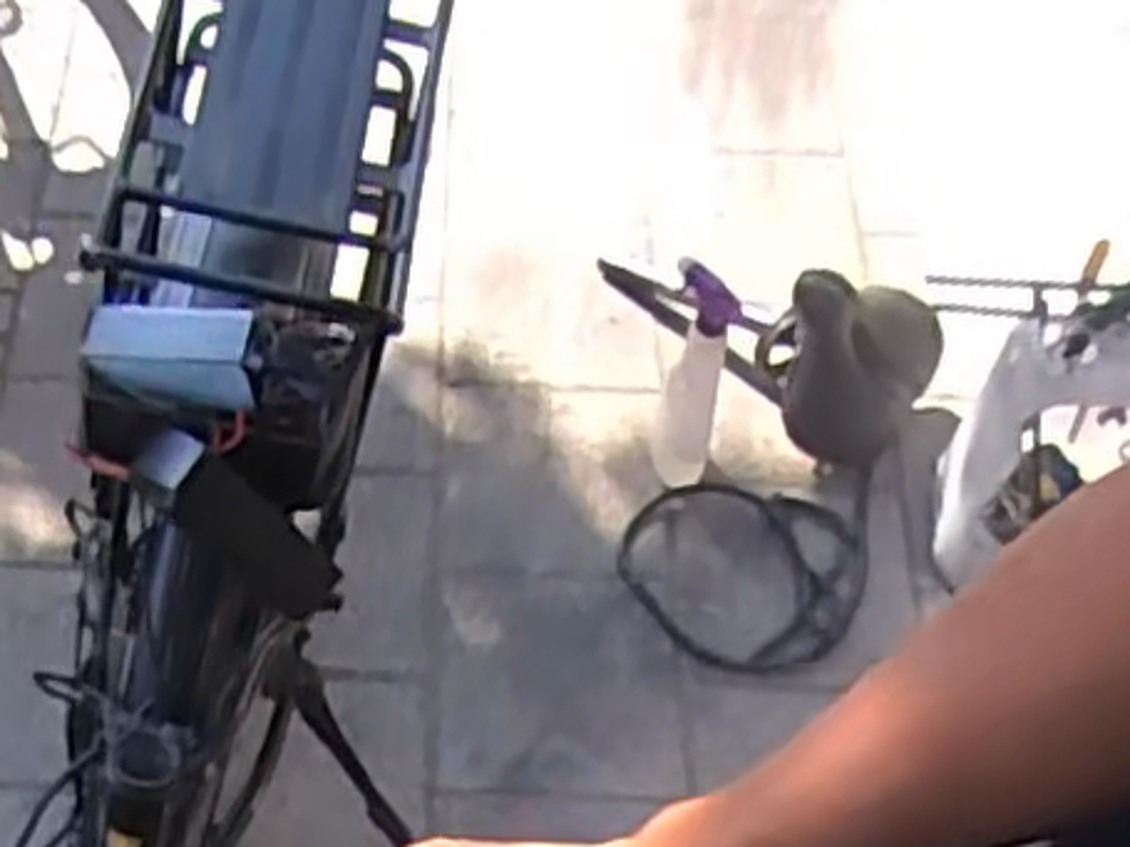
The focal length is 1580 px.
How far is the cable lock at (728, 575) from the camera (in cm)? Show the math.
Opposite edges: (616, 572), (868, 572)
Real size ≈ 23.7 cm
Size in the image = 868 - 616 = 252 px
Depth = focal length × real size / size in the image = 1580 × 23.7 / 252 = 148.6 cm
